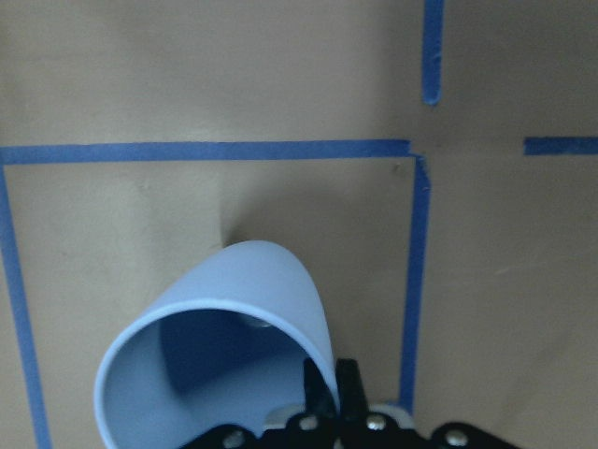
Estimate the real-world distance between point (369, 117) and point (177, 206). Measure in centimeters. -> That's roughly 11.8 centimeters.
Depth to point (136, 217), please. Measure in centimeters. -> That's 24.7 centimeters.
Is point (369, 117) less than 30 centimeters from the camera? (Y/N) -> Y.
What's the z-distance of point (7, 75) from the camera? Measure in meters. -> I'd say 0.225 meters.
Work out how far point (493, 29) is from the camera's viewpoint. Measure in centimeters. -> 22.3 centimeters or so.
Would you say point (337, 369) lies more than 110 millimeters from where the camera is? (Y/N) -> Y.
